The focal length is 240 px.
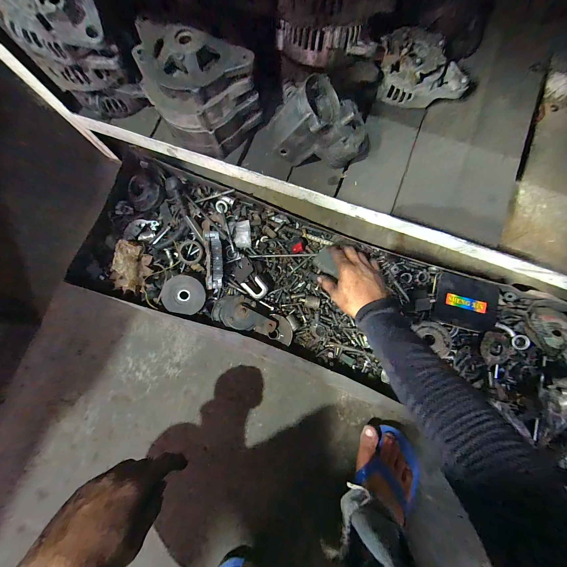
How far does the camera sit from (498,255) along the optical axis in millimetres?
381

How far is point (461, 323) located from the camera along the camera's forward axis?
0.47 metres

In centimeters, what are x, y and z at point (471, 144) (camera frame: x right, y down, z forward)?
(33.1, -24.5, 42.5)

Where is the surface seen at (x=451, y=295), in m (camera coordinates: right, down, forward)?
(0.320, 0.023, 0.460)

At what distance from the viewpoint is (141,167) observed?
0.52m

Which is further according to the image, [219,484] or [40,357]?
[40,357]

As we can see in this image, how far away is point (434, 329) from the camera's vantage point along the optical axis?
459mm

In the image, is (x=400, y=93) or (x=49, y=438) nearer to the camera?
(x=400, y=93)

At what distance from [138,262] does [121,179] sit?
0.598 ft

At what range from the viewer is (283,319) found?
47.8cm

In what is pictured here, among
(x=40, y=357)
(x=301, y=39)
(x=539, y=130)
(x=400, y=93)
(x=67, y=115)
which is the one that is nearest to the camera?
(x=301, y=39)

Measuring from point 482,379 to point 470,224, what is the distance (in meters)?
0.29

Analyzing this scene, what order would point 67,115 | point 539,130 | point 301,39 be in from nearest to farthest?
1. point 301,39
2. point 67,115
3. point 539,130

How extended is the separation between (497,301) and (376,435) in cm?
34.8

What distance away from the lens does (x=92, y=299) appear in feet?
1.74

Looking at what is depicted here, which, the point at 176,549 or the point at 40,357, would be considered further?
the point at 40,357

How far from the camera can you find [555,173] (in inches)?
21.90

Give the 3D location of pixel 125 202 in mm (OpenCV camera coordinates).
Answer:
(-338, -173, 517)

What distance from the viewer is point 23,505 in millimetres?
476

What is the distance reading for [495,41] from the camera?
0.46 meters

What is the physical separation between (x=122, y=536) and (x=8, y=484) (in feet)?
1.75

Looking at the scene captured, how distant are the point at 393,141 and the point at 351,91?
0.11 m

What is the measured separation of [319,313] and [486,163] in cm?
39.1
